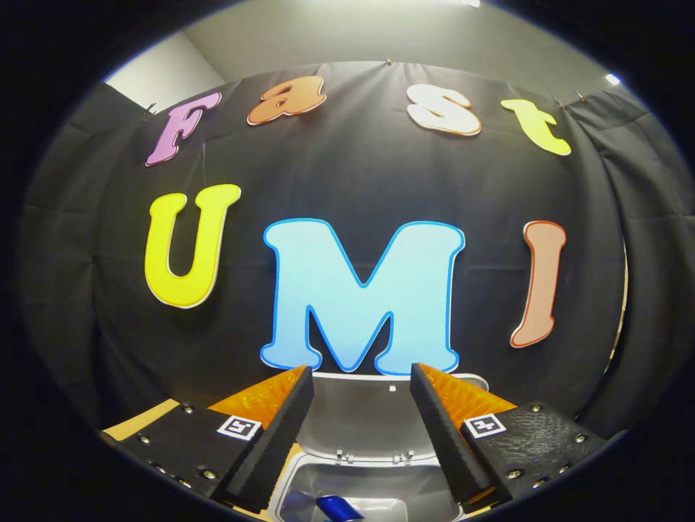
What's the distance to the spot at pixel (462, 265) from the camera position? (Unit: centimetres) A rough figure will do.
36
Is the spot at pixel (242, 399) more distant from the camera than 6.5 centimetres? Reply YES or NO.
YES.
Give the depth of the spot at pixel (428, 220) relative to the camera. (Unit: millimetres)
372
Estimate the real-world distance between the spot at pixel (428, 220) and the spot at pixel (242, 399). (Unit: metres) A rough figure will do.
0.38
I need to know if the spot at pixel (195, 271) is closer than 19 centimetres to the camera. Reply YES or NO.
NO.
